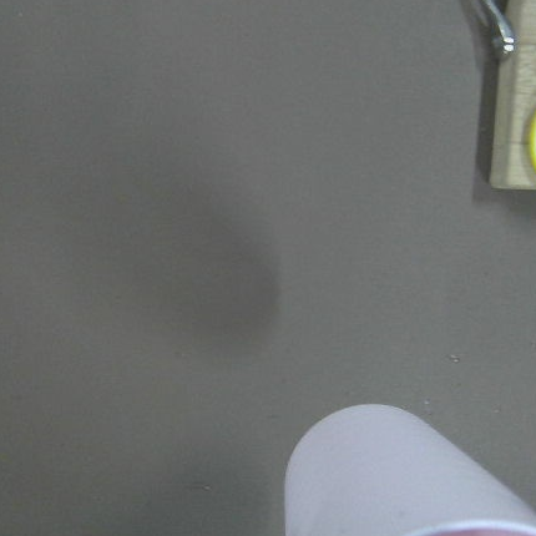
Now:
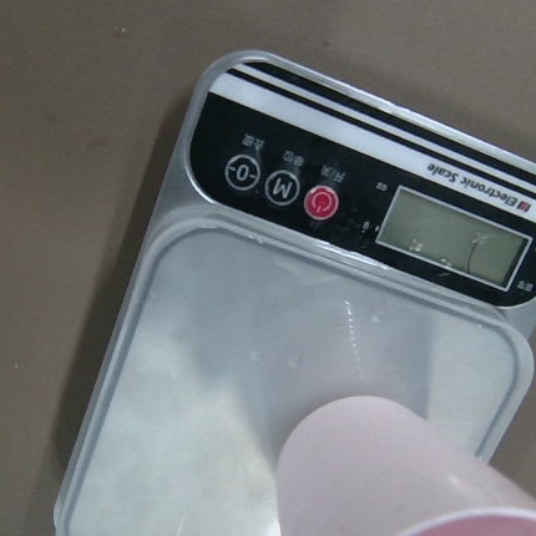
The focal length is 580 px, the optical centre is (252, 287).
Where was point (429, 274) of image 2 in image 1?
out of view
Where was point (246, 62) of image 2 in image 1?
out of view
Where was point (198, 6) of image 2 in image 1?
out of view
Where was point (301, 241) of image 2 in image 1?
out of view
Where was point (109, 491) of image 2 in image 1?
out of view
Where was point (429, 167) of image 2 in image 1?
out of view
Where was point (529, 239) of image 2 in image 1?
out of view
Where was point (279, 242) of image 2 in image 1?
out of view
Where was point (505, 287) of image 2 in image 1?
out of view
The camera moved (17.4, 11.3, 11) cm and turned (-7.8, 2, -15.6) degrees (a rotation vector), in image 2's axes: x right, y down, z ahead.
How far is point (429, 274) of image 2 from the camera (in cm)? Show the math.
In image 1: out of view, so can't triangulate
Estimated depth: about 21.0 cm
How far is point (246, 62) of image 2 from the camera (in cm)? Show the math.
In image 1: out of view, so can't triangulate
Estimated depth: about 18.5 cm
